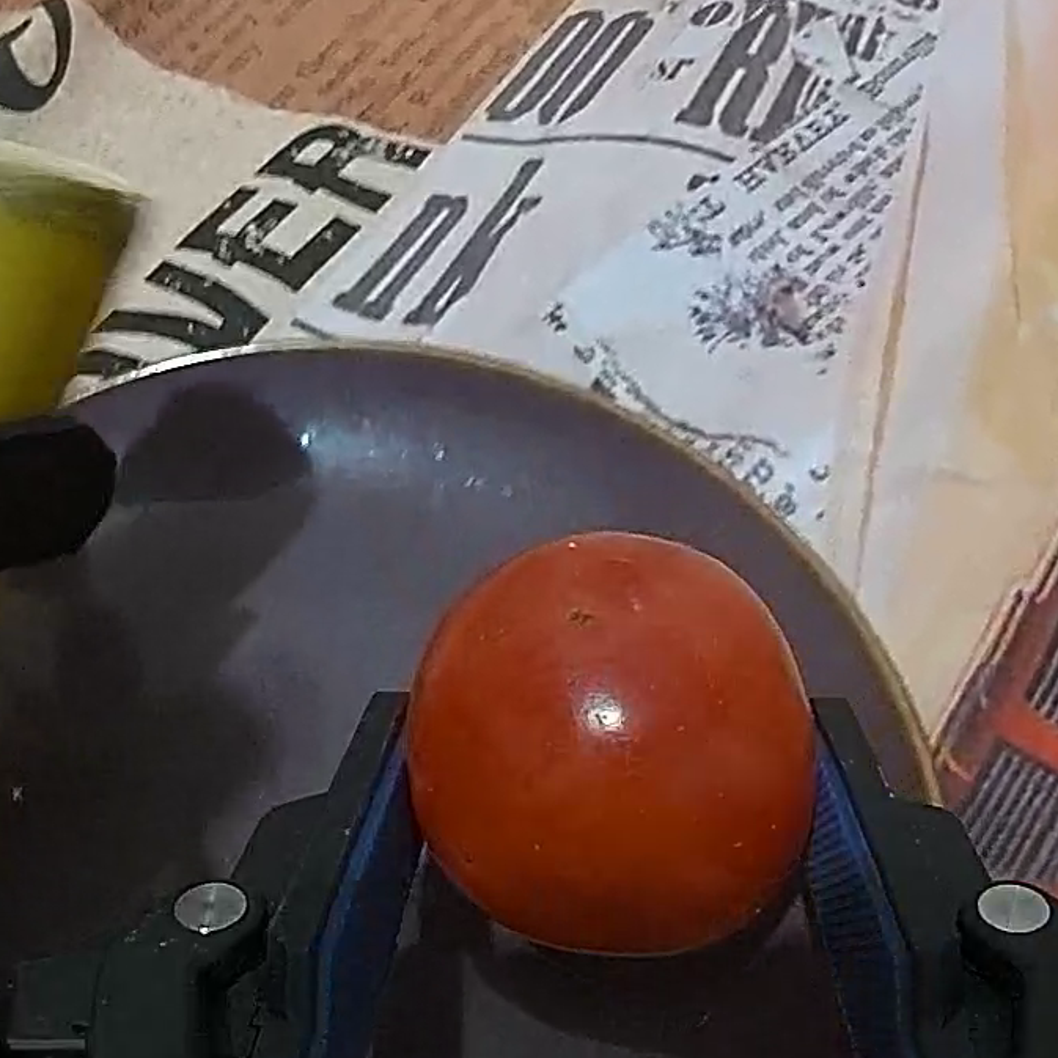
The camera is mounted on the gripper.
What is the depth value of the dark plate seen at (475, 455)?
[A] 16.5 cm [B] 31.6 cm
A
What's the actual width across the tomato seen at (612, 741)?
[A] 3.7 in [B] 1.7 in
B
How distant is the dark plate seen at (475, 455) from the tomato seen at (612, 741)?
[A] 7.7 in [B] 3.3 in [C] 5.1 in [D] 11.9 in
B
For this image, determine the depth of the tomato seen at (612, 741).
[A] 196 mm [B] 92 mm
B
